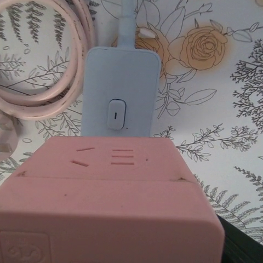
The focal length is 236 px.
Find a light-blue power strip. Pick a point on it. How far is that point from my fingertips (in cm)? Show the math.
Where the fingertips would meet: pixel (104, 217), depth: about 9.5 cm
Light-blue power strip: pixel (119, 82), depth: about 13.6 cm
Ahead = object depth - fingertip depth = 13.6 - 9.5 = 4.1 cm
Right of the fingertips: about 0.9 cm
Down from the fingertips: about -6.4 cm
Straight-line distance = sqrt(ahead^2 + right^2 + down^2) = sqrt(4.1^2 + 0.9^2 + (-6.4)^2) = 7.7 cm
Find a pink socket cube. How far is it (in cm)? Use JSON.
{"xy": [99, 186], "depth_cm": 6.4}
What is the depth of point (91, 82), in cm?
13.9
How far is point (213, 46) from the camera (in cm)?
14.6
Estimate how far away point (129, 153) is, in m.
0.091
